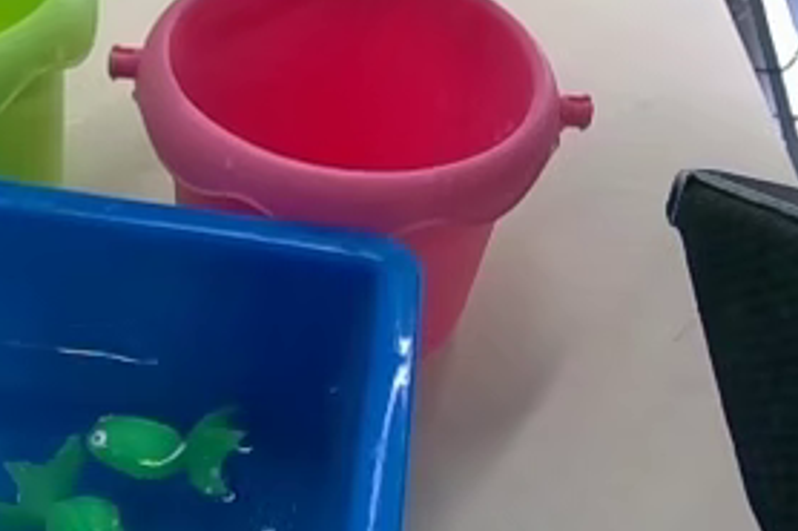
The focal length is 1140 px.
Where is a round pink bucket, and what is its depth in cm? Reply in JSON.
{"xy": [337, 90], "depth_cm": 37.3}
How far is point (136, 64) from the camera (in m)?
0.324
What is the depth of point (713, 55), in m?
0.516
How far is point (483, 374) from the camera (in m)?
0.351
